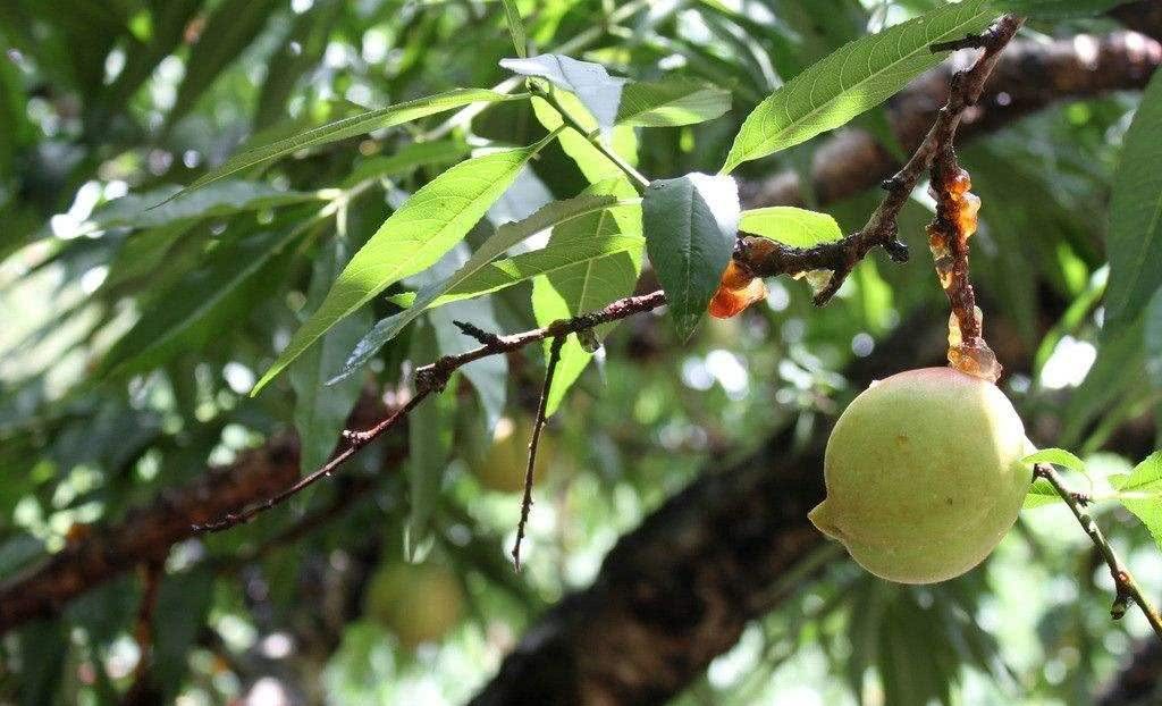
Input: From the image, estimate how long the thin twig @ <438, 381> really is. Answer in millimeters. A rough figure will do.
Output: close to 128 millimeters
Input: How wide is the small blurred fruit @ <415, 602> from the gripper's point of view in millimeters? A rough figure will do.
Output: Around 58 millimeters across.
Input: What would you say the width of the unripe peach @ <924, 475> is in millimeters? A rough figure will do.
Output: 56 millimeters or so.
